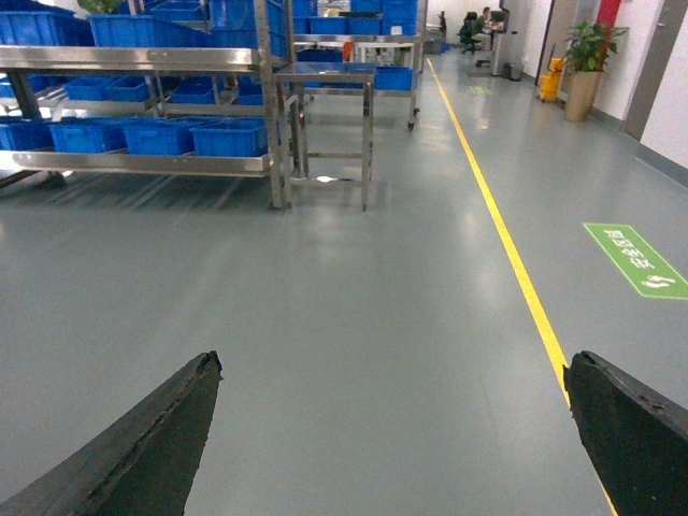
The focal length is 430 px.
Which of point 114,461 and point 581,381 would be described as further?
point 581,381

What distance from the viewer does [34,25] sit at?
2.177 m

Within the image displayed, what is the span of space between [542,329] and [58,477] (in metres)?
1.799

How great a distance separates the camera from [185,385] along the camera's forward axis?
0.084m

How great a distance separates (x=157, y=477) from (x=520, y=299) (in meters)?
1.930

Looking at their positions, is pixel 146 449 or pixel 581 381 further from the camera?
pixel 581 381

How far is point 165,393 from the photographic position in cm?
8.2

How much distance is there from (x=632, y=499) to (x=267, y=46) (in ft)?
8.011

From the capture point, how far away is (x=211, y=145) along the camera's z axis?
236.8 cm

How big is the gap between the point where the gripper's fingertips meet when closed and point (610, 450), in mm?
47

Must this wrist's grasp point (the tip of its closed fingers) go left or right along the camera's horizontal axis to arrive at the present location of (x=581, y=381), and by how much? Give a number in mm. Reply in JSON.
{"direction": "right", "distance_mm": 41}

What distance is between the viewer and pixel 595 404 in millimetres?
89

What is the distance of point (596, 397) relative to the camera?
89 millimetres

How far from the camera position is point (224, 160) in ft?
7.783

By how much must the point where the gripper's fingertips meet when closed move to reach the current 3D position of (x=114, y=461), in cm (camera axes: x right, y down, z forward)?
(-4.6, 0.7, -3.5)

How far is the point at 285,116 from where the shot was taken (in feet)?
7.891

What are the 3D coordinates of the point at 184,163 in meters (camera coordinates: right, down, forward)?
(-0.936, -0.577, 2.404)

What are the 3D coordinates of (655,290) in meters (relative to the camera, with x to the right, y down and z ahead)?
(1.347, 0.105, 1.913)

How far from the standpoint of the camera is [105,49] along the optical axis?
217.2 centimetres

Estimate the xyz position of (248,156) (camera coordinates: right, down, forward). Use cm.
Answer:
(-56.8, -61.0, 237.3)

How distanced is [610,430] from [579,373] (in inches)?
0.53

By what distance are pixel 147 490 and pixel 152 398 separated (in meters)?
0.016

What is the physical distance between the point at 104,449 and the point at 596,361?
0.312ft
